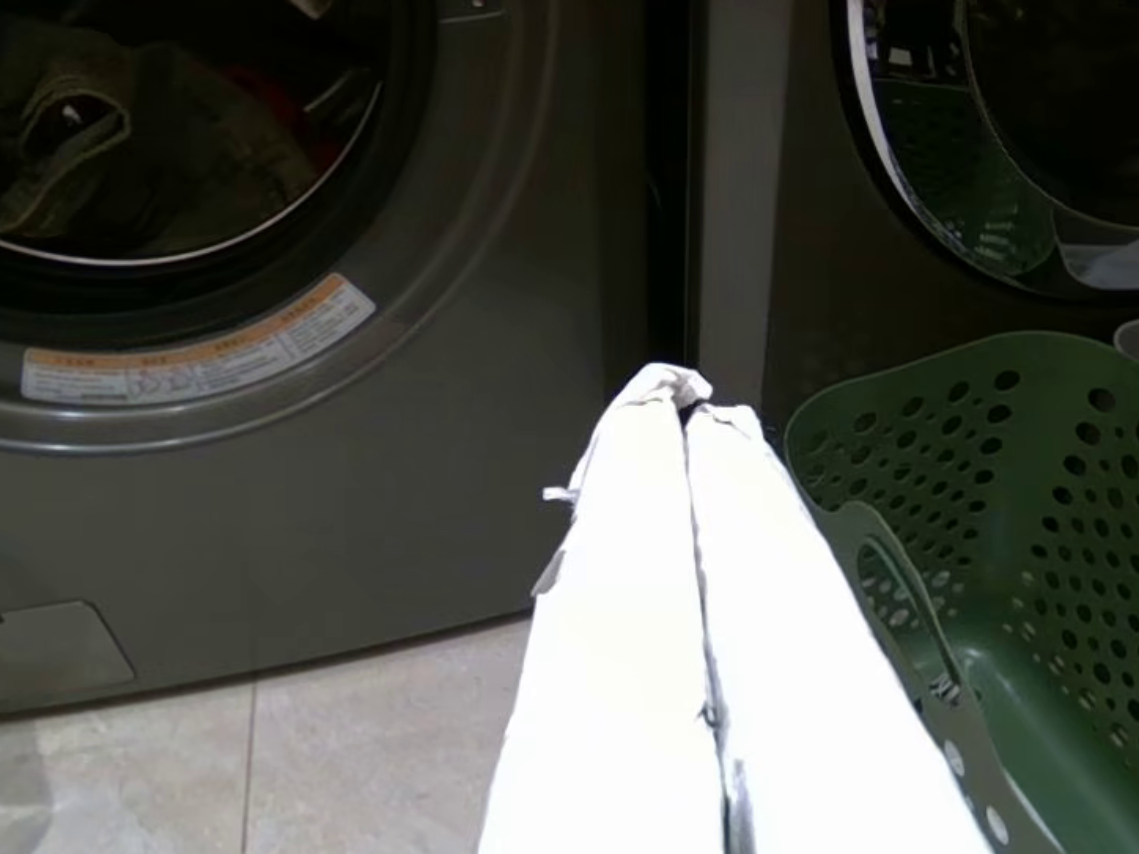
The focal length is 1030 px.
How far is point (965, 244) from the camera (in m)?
0.71
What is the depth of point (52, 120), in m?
0.71
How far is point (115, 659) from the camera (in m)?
0.86
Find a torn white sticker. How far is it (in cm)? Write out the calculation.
Position in the image: (219, 365)
Endpoints: (23, 396), (373, 309)
Span in pixels = √((373 − 23)² + (396 − 309)²) = 361 px
True span ≈ 24.6 cm
Depth = focal length × true span / span in pixels = 1030 × 24.6 / 361 = 70.2 cm
